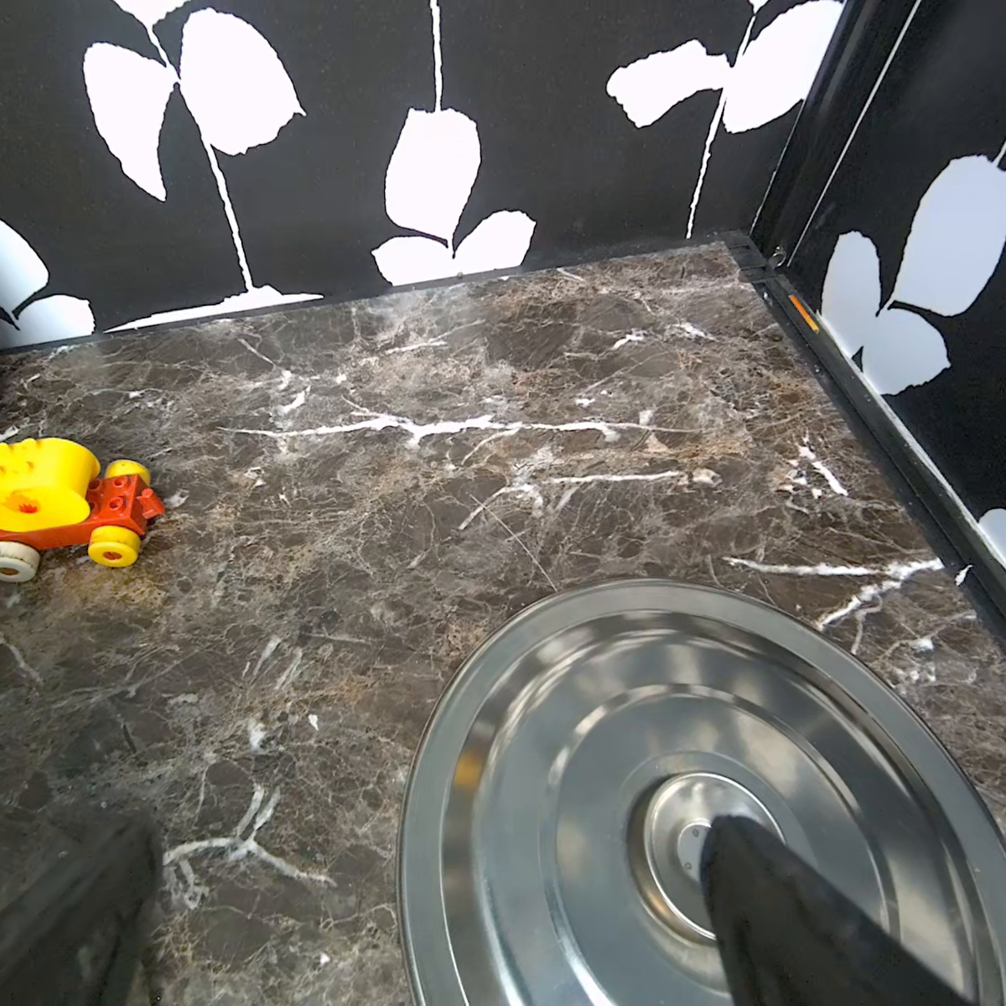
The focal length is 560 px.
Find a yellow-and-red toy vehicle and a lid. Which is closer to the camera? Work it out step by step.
Yellow-and-red toy vehicle: at (42, 500), depth ≈ 31.9 cm
Lid: at (651, 707), depth ≈ 27.3 cm
Compare the depths: 27.3 < 31.9
Closer to the camera: lid
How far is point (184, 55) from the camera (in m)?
0.364
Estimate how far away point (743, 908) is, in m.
0.081
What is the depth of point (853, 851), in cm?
23.7
